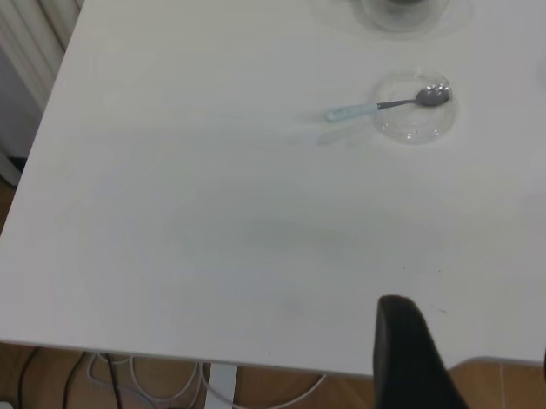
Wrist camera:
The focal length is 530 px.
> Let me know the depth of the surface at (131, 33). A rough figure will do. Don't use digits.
Sixty-two centimetres.
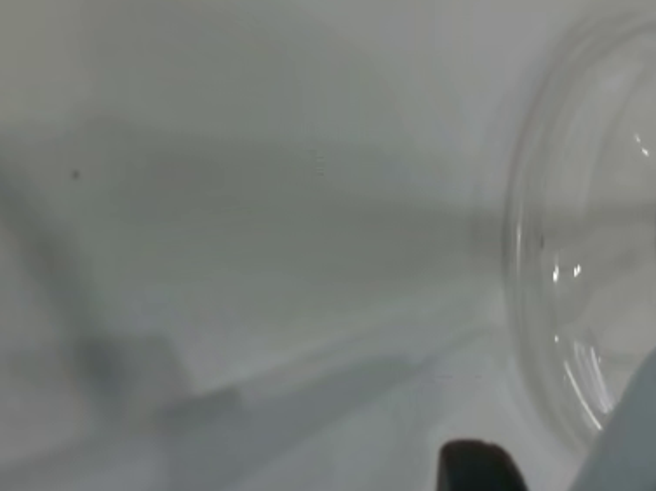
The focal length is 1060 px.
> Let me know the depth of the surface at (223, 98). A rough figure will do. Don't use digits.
Fifteen centimetres.
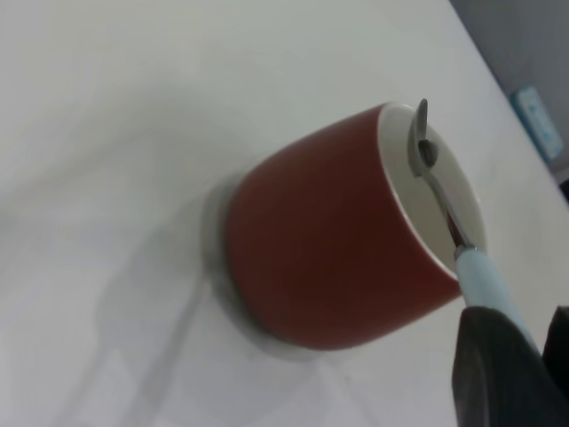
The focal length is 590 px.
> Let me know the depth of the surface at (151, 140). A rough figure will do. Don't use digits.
Twenty-six centimetres.
